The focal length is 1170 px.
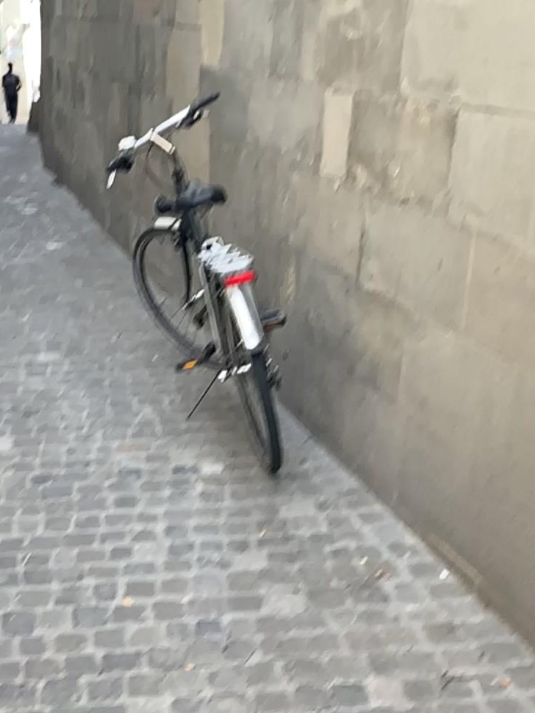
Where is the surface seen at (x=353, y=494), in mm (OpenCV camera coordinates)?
(266, 425, 3598)

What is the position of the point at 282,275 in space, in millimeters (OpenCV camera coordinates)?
(59, -315, 4564)

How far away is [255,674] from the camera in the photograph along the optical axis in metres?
2.65

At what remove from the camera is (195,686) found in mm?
2605

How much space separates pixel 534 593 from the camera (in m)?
2.85

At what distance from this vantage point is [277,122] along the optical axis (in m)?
4.55

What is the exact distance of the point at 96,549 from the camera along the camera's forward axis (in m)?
3.22

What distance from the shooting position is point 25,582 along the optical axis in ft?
10.0

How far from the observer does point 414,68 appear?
3366mm

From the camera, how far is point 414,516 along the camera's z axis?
3.44m

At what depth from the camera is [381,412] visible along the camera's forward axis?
3.69 metres

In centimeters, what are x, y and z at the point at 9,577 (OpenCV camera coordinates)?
(-68, 58, 308)
